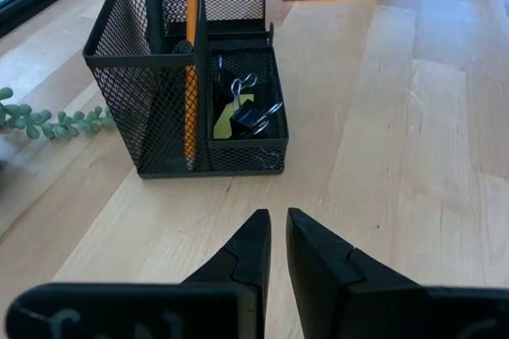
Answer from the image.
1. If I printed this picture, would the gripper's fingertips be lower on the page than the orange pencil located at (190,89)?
yes
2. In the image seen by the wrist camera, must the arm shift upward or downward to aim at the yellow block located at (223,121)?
up
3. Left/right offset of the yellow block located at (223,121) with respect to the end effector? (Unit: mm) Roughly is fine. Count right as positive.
-24
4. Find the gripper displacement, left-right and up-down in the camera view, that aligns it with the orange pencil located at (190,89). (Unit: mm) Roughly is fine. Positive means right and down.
(-38, -41)
